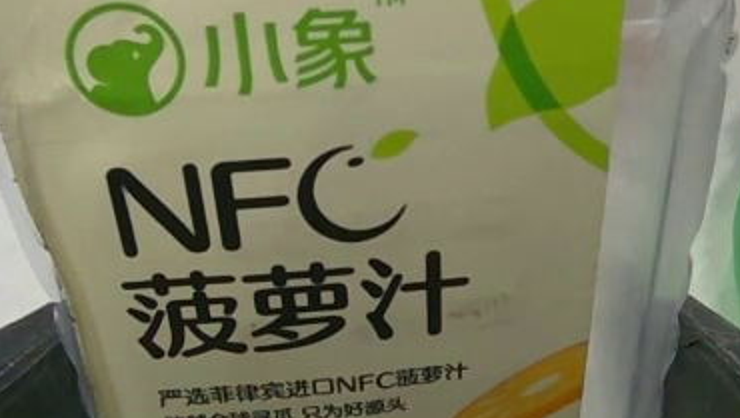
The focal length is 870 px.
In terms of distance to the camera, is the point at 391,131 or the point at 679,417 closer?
the point at 391,131

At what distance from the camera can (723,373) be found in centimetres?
9.4

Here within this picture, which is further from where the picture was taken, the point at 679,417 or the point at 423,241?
the point at 679,417

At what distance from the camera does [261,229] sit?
0.077 meters

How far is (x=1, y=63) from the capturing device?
2.68 inches

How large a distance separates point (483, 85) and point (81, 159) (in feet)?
0.110

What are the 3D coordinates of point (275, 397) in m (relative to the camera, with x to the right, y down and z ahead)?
(-0.009, 0.019, 0.088)

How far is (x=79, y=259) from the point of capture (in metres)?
0.078

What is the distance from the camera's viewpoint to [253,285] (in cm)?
8.0

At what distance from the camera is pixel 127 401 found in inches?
3.48

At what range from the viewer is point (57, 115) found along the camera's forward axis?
70 mm

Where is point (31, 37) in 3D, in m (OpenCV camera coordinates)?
(-0.026, -0.013, 0.067)

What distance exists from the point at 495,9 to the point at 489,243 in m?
0.022

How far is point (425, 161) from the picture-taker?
0.243ft

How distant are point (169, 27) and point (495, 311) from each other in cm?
4.0

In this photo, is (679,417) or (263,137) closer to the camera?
(263,137)

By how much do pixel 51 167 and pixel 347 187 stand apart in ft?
0.080

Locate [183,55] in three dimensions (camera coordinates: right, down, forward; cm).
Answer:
(-1.4, -1.2, 6.8)

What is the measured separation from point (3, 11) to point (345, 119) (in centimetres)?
2.7

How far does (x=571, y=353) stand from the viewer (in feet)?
0.286
